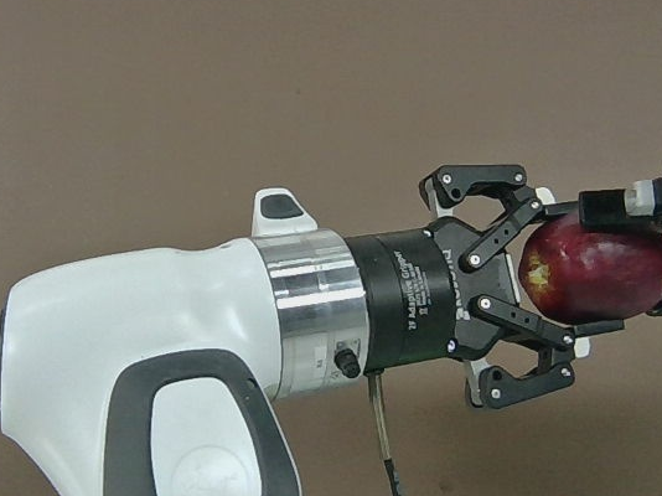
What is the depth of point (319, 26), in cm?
91.7
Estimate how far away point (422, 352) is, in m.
0.465
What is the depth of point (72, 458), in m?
0.380
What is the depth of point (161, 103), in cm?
89.9
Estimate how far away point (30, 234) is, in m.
0.885
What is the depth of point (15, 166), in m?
0.892
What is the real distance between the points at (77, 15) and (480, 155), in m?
0.457
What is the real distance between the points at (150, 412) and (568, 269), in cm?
25.6
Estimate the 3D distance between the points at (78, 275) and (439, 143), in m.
0.563
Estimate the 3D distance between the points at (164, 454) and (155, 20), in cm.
65.5
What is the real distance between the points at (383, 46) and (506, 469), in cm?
45.8
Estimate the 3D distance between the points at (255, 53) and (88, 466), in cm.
61.7
